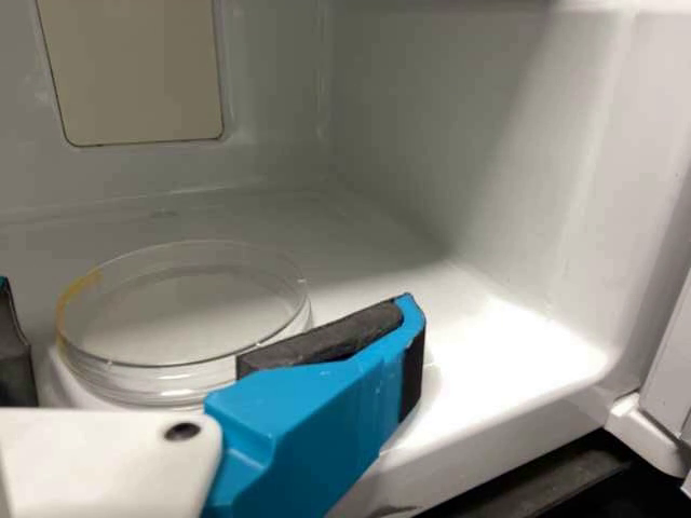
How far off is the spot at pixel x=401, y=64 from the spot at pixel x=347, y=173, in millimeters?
107 mm.

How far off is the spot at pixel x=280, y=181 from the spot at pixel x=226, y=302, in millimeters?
188 mm.

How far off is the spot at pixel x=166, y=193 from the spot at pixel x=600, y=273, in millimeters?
295 mm.

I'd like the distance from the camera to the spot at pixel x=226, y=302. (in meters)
0.23 m.

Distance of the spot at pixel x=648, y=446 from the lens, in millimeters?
199 mm.

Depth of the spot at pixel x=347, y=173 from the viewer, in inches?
15 in.

